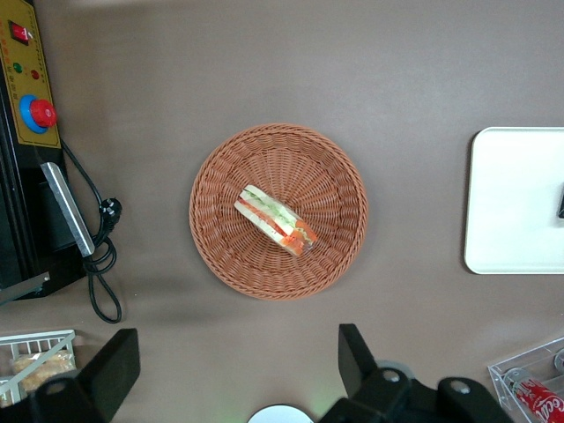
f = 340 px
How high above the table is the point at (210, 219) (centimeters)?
It's 2.8 cm up.
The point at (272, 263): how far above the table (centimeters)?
Its height is 1.6 cm.
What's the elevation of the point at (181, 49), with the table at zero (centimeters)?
Its height is 0.0 cm.
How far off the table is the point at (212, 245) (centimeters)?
Its height is 3.8 cm.
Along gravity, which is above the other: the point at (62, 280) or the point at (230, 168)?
It's the point at (62, 280).
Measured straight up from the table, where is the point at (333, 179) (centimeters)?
It's 1.7 cm up.
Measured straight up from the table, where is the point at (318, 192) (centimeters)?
It's 1.5 cm up.
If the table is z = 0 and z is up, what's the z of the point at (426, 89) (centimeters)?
It's 0.0 cm up.
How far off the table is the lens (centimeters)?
The camera is at 61.4 cm.
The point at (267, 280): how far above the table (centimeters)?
It's 3.1 cm up.
